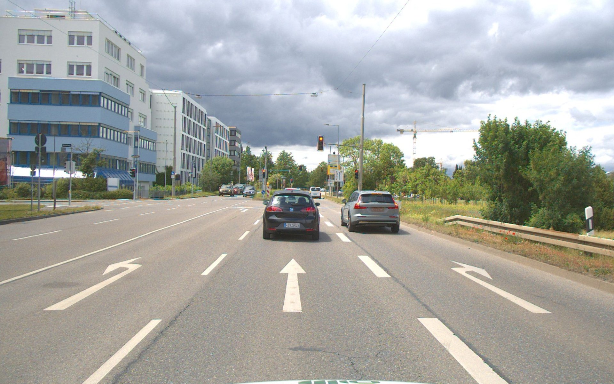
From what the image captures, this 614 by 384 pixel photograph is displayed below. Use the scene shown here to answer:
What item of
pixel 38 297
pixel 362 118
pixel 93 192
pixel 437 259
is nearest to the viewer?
pixel 38 297

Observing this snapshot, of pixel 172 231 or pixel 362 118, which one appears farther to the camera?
pixel 362 118

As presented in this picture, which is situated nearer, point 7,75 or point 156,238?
point 156,238

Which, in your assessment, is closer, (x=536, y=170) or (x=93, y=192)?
(x=536, y=170)

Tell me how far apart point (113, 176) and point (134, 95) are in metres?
17.0

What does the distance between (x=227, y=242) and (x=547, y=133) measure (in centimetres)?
950

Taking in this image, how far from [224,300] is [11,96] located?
69.4m

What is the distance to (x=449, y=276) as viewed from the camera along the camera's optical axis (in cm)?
919

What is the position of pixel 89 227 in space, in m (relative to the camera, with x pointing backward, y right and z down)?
(-19.15, -8.27, 1.36)

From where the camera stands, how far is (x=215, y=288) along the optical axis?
25.7 ft

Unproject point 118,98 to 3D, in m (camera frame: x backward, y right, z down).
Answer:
(-70.02, -26.22, -11.71)

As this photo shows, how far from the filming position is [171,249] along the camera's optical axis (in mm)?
12908

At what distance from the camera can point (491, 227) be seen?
50.2ft

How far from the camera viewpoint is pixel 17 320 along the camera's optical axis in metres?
5.91

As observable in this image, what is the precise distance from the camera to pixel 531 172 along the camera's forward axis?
1231cm

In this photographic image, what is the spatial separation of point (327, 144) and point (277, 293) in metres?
40.6

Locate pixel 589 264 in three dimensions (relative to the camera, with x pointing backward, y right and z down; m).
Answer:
(-9.00, 4.84, 1.26)

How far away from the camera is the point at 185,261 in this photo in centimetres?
1076

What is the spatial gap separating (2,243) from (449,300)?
12335 millimetres

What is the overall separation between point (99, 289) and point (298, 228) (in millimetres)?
7538

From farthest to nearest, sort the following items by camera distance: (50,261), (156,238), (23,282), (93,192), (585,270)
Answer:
(93,192) > (156,238) > (50,261) > (585,270) > (23,282)

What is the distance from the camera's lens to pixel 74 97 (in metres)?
64.7

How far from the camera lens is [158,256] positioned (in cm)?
1148
